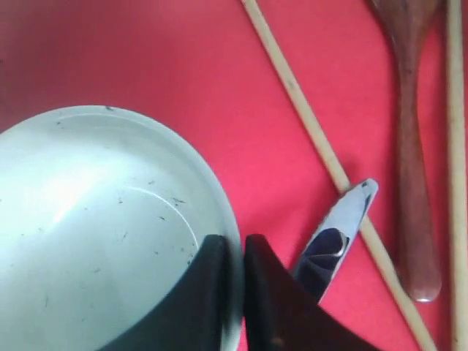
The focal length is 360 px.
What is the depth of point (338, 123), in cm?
17.6
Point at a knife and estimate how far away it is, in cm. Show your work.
Pixel: (340, 226)
Edge pixels: (319, 226), (352, 244)
Size in the image = √((352 - 319)² + (244 - 226)²) = 38 px
Physical size ≈ 1.6 cm
Depth = focal length × physical size / size in the image = 360 × 1.6 / 38 = 15.2 cm
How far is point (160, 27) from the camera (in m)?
0.203
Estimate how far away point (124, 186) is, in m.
0.139
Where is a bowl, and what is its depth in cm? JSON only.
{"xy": [87, 219], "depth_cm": 13.9}
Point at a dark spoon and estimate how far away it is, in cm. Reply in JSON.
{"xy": [409, 147], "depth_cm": 16.7}
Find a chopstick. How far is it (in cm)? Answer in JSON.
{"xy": [307, 116], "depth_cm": 17.8}
